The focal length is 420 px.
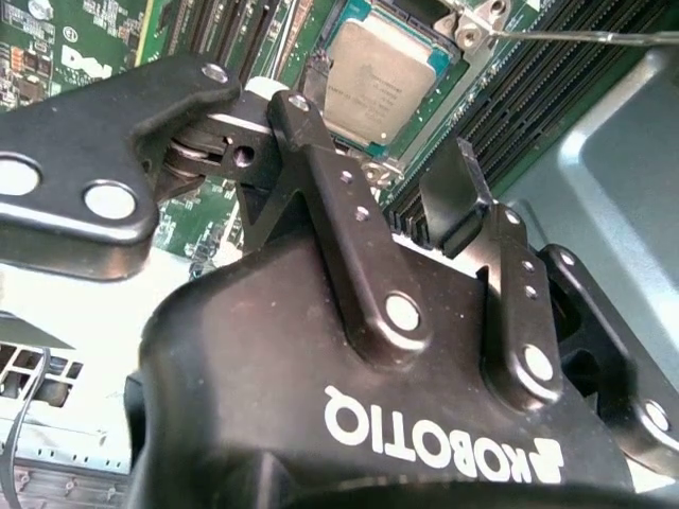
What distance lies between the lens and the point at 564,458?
65 mm

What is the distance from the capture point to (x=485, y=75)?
172 millimetres

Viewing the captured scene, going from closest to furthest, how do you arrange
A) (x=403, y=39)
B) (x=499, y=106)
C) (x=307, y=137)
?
(x=307, y=137) < (x=403, y=39) < (x=499, y=106)

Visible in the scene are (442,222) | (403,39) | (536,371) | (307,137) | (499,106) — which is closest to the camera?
(536,371)

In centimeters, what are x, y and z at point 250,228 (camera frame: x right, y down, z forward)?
(-2.1, -0.6, 10.3)

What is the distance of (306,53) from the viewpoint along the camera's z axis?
0.543 ft

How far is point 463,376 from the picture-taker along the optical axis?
67mm

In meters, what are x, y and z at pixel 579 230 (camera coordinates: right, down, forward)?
(0.097, -0.009, 0.168)

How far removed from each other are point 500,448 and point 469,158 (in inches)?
3.54

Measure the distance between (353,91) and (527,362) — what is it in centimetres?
13.3

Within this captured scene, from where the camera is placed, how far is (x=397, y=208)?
0.718ft

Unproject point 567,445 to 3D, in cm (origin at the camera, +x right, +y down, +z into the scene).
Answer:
(3.7, 3.1, 6.7)

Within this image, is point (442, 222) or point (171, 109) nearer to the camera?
point (171, 109)

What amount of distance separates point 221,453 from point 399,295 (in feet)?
0.11

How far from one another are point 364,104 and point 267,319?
136mm

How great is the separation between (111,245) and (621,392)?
0.09 metres

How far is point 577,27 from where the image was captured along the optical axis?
15.7 cm

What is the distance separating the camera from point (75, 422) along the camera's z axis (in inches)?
8.85

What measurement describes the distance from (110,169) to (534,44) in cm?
16.3

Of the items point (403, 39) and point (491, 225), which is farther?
point (403, 39)

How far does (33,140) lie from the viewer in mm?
57

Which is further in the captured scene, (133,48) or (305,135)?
(133,48)

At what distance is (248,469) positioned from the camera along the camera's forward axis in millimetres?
44
